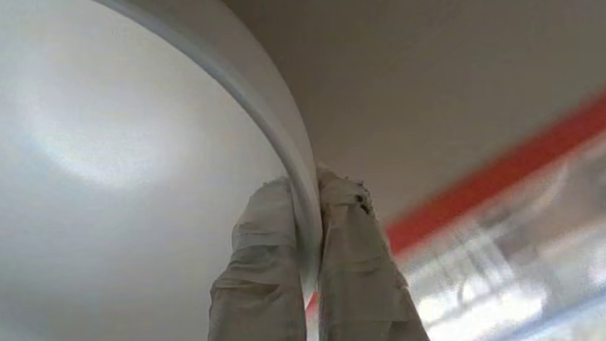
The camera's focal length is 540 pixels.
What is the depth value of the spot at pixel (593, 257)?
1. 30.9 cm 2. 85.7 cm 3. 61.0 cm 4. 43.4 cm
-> 1
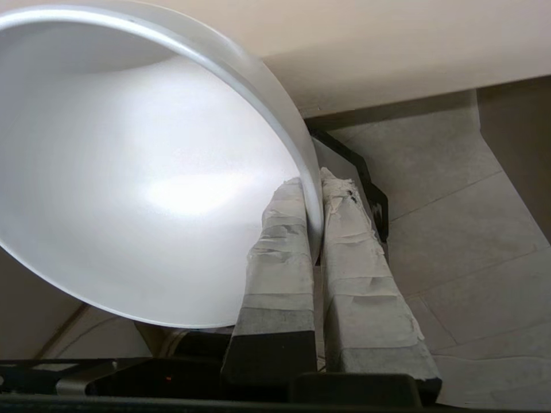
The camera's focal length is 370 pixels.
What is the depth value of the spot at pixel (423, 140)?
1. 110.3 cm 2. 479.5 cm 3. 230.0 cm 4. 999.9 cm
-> 1
